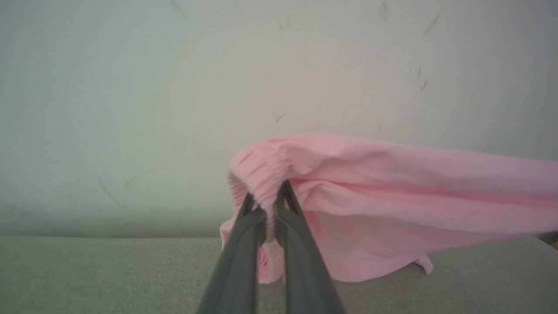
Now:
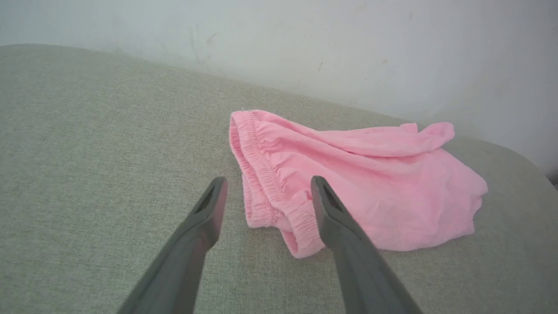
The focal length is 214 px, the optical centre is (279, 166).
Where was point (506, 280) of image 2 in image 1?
out of view
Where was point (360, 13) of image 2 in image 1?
[323, 131]
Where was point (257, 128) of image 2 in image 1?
out of view
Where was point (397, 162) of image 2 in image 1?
out of view
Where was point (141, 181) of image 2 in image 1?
out of view
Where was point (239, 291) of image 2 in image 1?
out of view
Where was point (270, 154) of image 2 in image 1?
out of view
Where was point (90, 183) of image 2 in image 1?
out of view
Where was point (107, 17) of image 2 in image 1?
out of view
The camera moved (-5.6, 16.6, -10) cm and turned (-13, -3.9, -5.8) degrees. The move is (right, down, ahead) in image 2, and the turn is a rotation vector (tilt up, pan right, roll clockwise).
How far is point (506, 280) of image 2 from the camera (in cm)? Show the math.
In image 1: out of view, so can't triangulate
Estimated depth ≈ 22.8 cm
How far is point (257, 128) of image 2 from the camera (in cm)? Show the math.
In image 1: out of view, so can't triangulate
Estimated depth ≈ 20.3 cm
